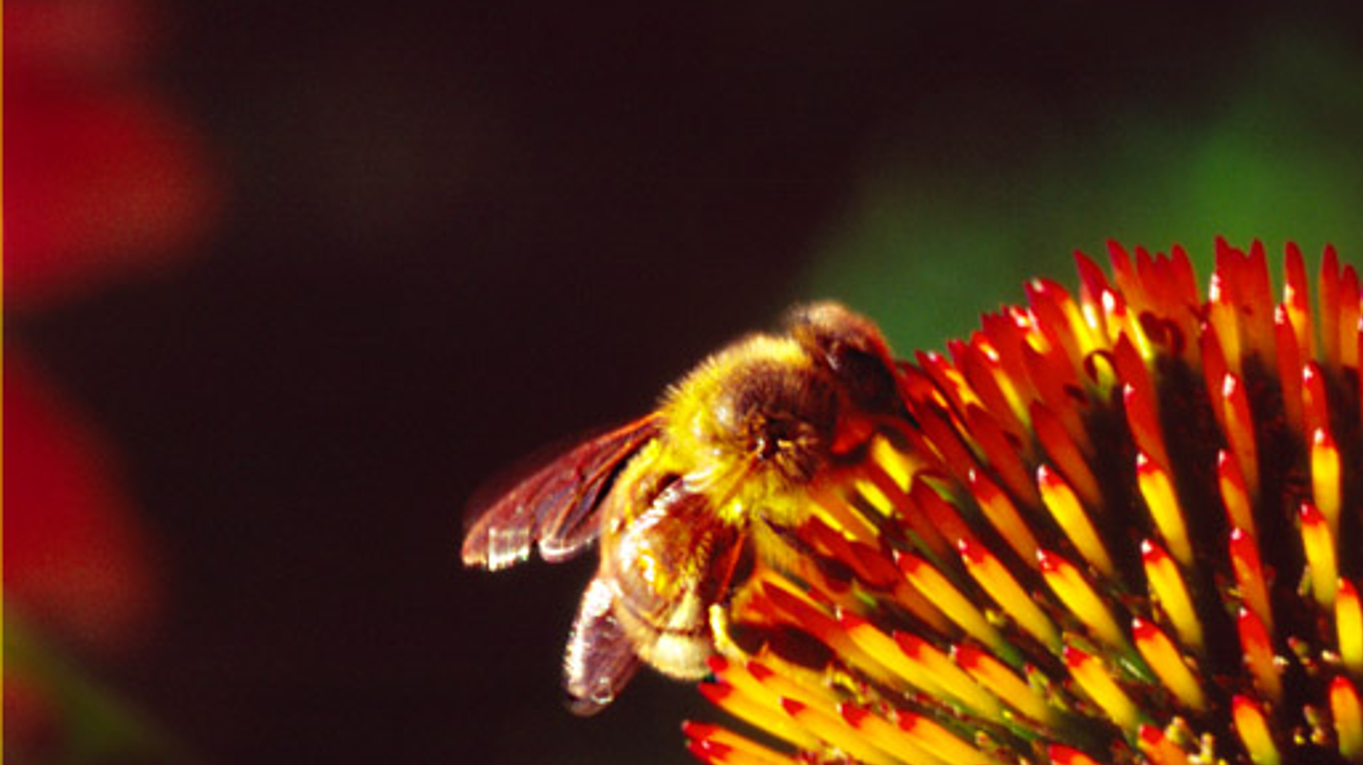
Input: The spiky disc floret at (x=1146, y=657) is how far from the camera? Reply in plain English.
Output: The distance between the lens and the spiky disc floret at (x=1146, y=657) is 8.8 centimetres.
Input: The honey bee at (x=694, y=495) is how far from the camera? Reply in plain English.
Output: The distance between the lens and the honey bee at (x=694, y=495) is 9.6 centimetres.
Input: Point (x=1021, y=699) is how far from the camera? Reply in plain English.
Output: The distance between the lens and point (x=1021, y=699) is 8.9 centimetres.
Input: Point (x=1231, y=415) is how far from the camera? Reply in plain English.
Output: The distance between the lens and point (x=1231, y=415) is 9.2 centimetres.
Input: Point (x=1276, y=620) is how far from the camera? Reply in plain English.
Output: The distance between the lens and point (x=1276, y=620) is 8.9 centimetres.
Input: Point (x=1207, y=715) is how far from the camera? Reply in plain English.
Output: The distance between the lens and point (x=1207, y=715) is 8.8 centimetres.
